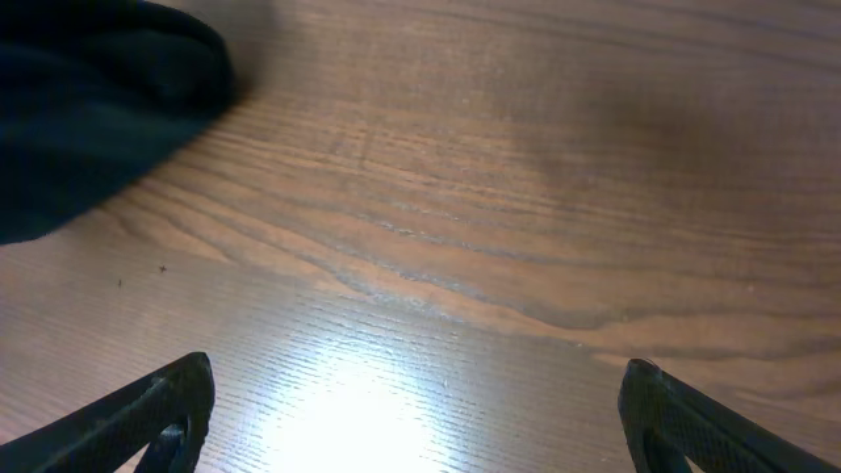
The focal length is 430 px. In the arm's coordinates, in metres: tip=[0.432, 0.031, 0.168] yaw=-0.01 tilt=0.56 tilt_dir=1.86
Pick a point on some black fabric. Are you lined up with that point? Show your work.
Black fabric: pixel (118, 76)
Spot straight below the gripper: (469, 317)
Offset right in the picture: about -0.244 m
Offset up in the picture: about 0.166 m
Picture right, in the arm's axes = (cos(yaw), sin(yaw)) = (cos(-0.01), sin(-0.01)) = (1.000, -0.010)
Picture up, in the arm's axes = (-sin(yaw), cos(yaw)) = (0.010, 1.000)
Move = offset right * picture right + offset up * picture up = -0.244 * (1.000, -0.010) + 0.166 * (0.010, 1.000) = (-0.242, 0.168) m
Target = tip + move = (0.432, 0.031) + (-0.242, 0.168) = (0.190, 0.199) m
Length of the move = sqrt((-0.242)^2 + 0.168^2) = 0.295 m
Lined up (within 0.02 m)? 0.295 >= 0.02, so no
